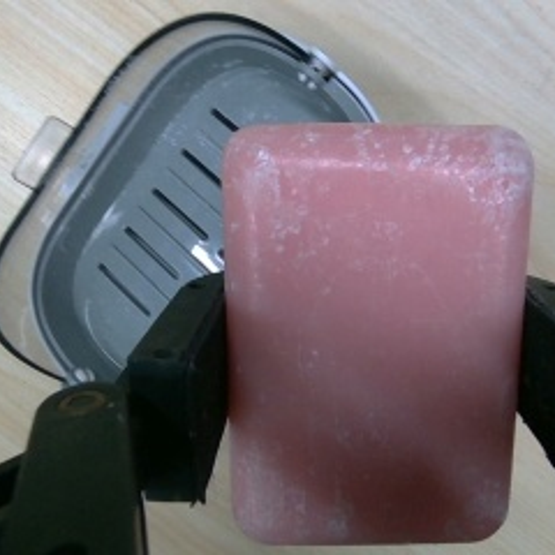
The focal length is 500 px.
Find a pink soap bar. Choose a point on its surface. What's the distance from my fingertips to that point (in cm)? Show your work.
Where the fingertips would meet: at (365, 306), depth ≈ 11.2 cm
Pink soap bar: at (378, 211), depth ≈ 7.8 cm
Ahead = object depth − fingertip depth = 7.8 − 11.2 = -3.4 cm
Right of the fingertips ≈ -0.1 cm
Down from the fingertips ≈ -1.7 cm
Distance = √(ahead² + right² + down²) = √((-3.4)² + (-0.1)² + (-1.7)²) = 3.8 cm
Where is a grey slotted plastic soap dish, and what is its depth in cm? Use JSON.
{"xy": [116, 232], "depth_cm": 16.8}
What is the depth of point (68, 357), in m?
0.160
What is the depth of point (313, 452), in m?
0.086
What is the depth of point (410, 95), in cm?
18.5
